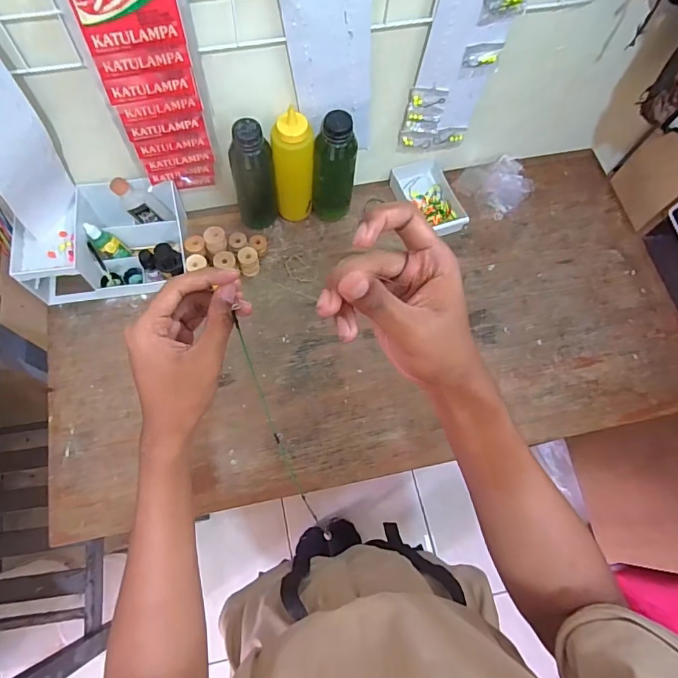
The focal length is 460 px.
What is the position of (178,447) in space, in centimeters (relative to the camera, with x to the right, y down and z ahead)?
(-11.8, 7.9, 32.3)

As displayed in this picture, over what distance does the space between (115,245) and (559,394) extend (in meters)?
0.719

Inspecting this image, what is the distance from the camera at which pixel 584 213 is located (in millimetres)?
838

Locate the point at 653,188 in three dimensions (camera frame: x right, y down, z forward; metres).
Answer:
(0.566, -0.270, 0.870)

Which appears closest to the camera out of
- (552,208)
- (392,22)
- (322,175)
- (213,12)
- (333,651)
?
(333,651)

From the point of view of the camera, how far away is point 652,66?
2.343 feet

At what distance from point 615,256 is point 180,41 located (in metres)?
0.729

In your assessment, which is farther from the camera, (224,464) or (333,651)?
(224,464)

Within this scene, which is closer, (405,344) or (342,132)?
(405,344)

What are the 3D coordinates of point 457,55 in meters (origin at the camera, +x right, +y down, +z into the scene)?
(0.148, -0.362, 0.602)

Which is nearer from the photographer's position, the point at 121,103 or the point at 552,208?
the point at 121,103

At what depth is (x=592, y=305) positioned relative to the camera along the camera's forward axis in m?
0.763

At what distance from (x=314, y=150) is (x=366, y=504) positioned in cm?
100.3

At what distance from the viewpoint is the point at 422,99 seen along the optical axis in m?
0.661

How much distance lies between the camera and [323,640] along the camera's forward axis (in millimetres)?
354

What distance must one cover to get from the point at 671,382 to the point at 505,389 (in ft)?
0.819

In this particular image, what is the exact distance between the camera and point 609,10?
0.623m

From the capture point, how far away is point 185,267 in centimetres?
69.9

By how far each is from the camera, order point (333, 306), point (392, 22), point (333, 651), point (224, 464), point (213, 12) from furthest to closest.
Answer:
1. point (224, 464)
2. point (392, 22)
3. point (213, 12)
4. point (333, 651)
5. point (333, 306)

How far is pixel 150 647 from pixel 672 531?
1.026 m

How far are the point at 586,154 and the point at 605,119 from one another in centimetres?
6.2

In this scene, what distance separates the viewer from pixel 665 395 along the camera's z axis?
0.719 metres

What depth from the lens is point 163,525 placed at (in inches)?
12.62
